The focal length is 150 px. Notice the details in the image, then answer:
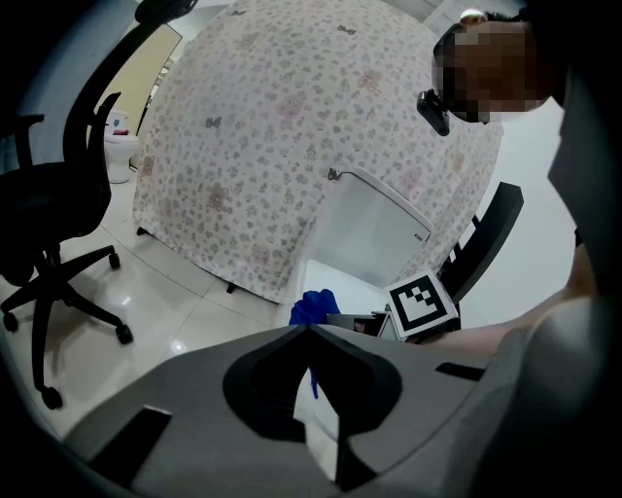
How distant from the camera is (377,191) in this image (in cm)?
34.8

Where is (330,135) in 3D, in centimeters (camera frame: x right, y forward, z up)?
(6.4, 46.6, 41.6)

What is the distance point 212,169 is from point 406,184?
0.833m

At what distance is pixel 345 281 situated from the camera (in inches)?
15.81

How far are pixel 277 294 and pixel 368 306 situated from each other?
1.640 ft

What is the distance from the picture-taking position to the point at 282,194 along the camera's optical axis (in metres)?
0.556

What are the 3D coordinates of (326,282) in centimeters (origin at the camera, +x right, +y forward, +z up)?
(3.1, 36.2, -8.8)

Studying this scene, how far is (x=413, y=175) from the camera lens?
536mm

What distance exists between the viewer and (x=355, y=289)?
1.308 ft

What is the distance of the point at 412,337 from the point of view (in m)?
0.122

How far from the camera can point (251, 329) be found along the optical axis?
1.832ft

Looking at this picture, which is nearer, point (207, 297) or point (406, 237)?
point (406, 237)

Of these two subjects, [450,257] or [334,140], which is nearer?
[334,140]

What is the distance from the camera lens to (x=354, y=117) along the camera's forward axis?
43.5cm

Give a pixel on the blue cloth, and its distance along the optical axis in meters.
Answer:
(313, 306), 0.246 meters

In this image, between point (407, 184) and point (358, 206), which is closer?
point (358, 206)

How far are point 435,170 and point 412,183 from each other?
0.159m

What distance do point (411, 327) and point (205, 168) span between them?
789 millimetres
